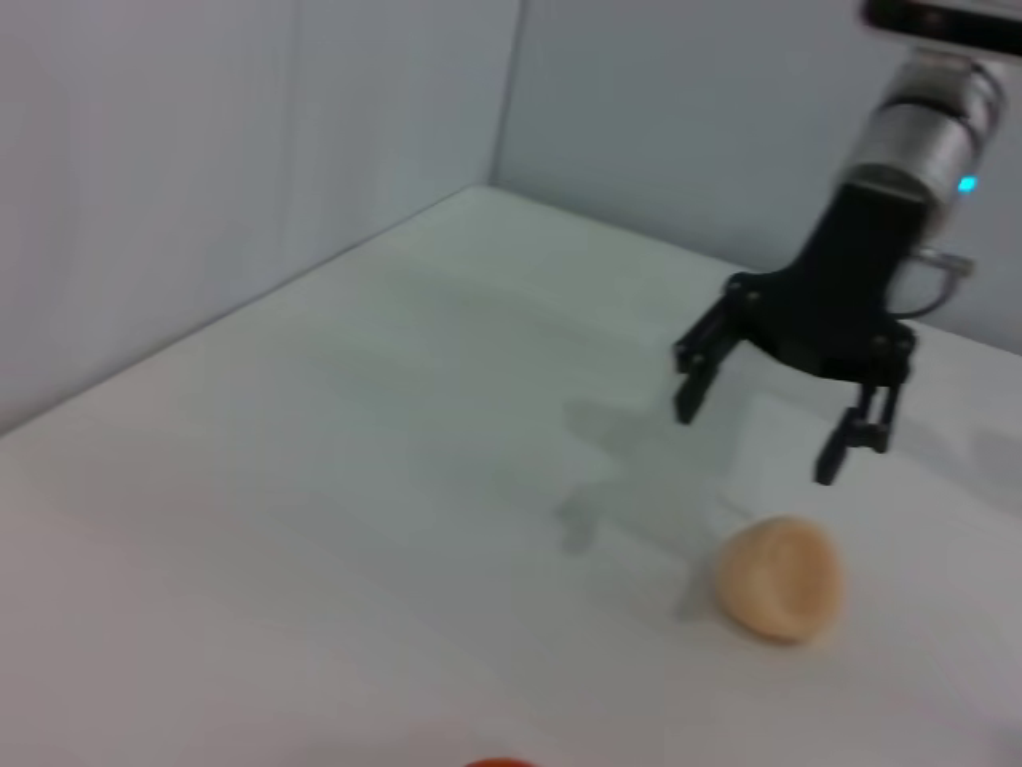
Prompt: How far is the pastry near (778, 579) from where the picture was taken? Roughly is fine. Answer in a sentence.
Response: From where the picture was taken, the pastry near (778, 579) is about 45 cm away.

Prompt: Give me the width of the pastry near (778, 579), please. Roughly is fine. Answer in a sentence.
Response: From the image, the width of the pastry near (778, 579) is estimated at 6 cm.

